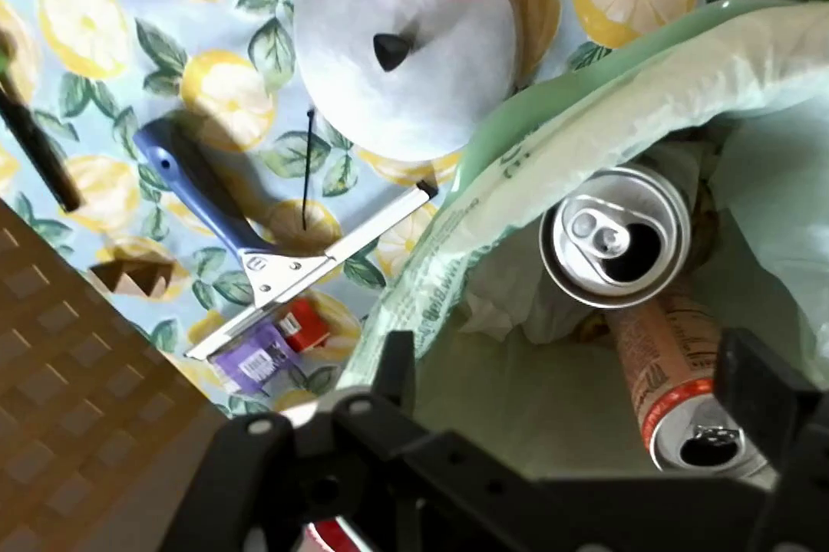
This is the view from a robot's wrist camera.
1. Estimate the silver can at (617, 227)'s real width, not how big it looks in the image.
~5.4 cm
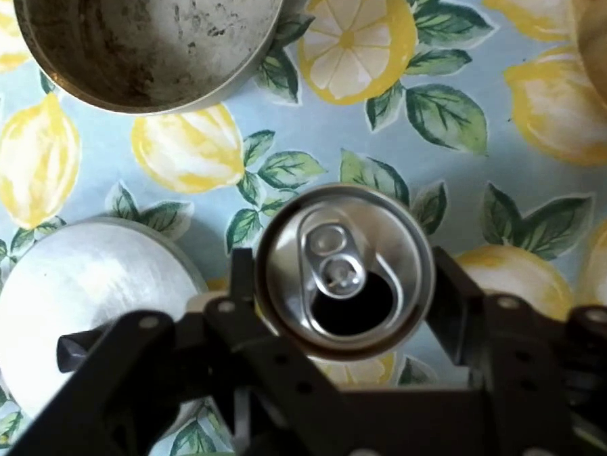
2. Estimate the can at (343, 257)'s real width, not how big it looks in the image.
~5.3 cm
